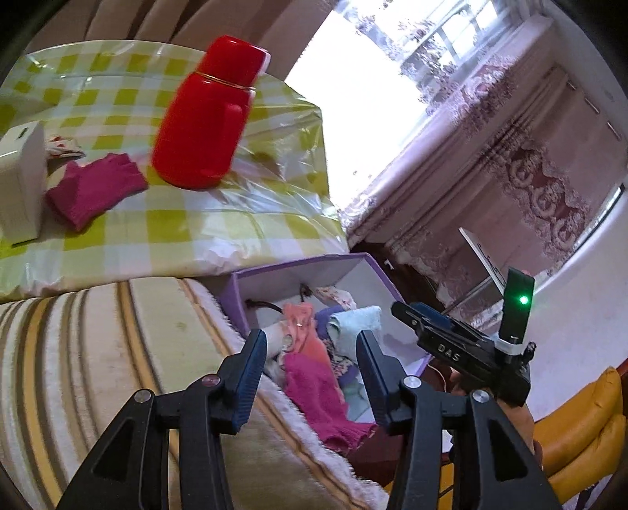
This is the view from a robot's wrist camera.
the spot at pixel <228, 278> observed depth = 11.5in
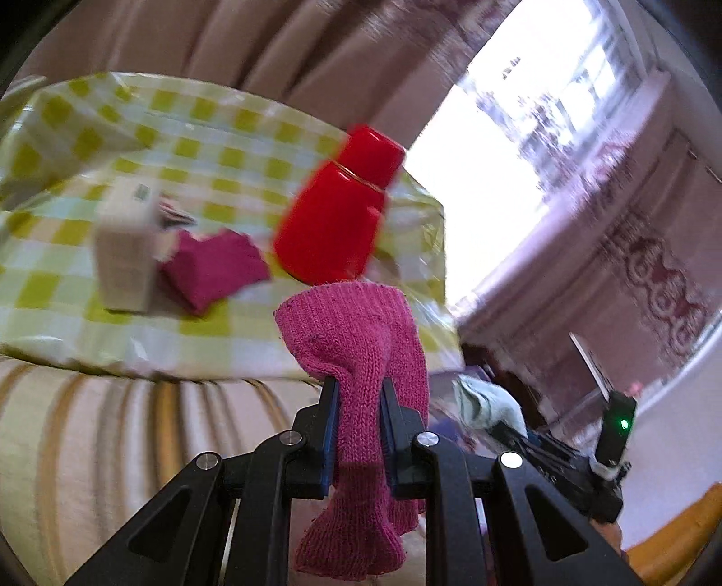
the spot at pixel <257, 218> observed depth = 17.4in
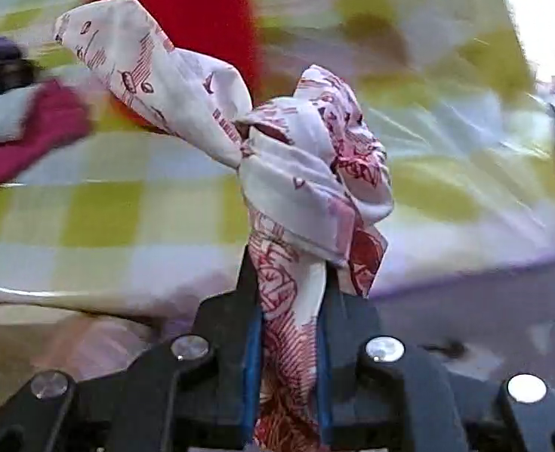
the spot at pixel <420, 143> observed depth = 12.9in
